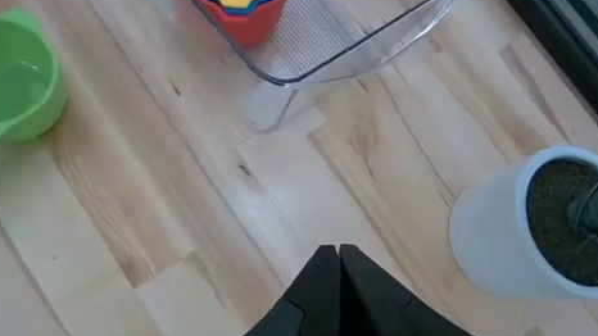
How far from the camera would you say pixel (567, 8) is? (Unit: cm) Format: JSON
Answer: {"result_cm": 39.0}
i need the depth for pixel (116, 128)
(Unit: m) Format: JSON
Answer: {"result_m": 0.284}
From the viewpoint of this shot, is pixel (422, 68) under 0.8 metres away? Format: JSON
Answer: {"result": true}
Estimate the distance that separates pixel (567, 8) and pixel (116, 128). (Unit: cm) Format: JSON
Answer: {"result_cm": 40.5}
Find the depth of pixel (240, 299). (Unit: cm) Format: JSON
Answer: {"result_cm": 26.7}
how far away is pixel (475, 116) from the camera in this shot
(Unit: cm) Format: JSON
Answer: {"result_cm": 35.4}
